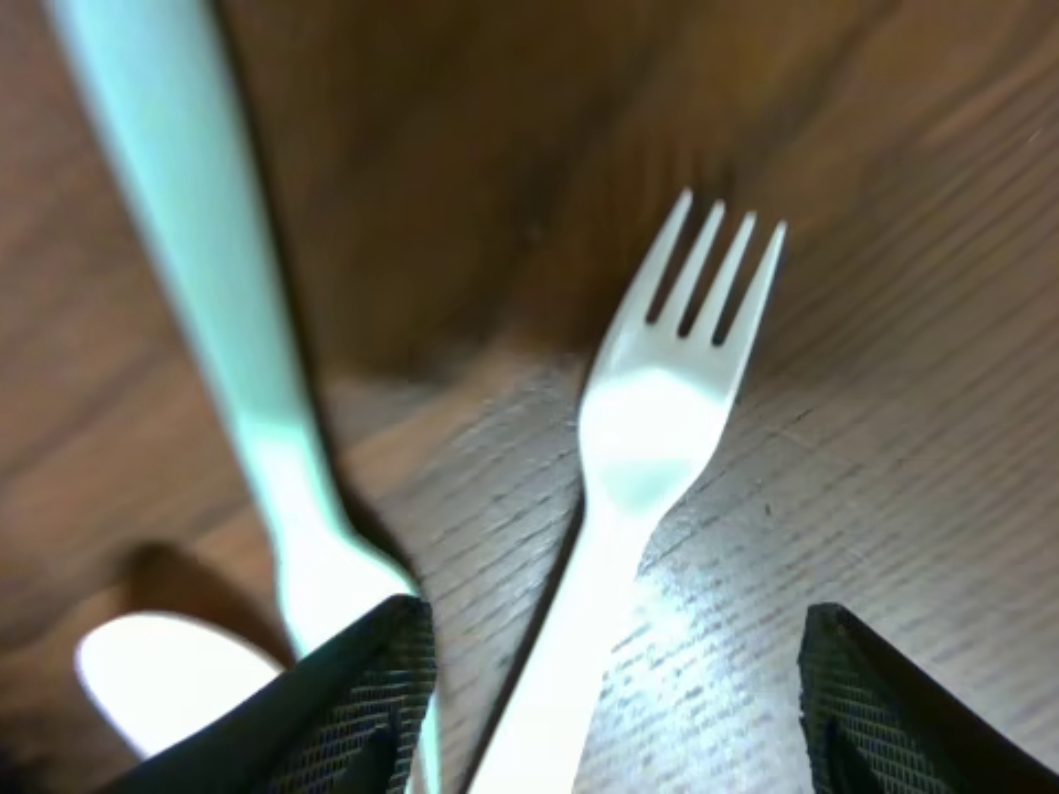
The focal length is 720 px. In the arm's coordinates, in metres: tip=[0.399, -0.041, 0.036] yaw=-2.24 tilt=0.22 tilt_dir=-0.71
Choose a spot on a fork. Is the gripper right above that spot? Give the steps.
Fork: pixel (667, 373)
Going straight down, the gripper lands at: (611, 528)
Gap right in the image ≈ 0.011 m
Gap up in the image ≈ 0.030 m
Image right, in the arm's axes = (cos(yaw), sin(yaw)) = (cos(-2.24), sin(-2.24)) = (-0.620, -0.784)
Image up, in the arm's axes = (-sin(yaw), cos(yaw)) = (0.784, -0.620)
Move = gap right × image right + gap up × image up = 0.011 × (-0.620, -0.784) + 0.030 × (0.784, -0.620) = (0.017, -0.027) m
New position = tip + move = (0.399, -0.041) + (0.017, -0.027) = (0.416, -0.068) m
Distance to move = √(0.017² + (-0.027)²) = 0.032 m
Lined up (within 0.02 m)? 0.032 ≥ 0.02, so no
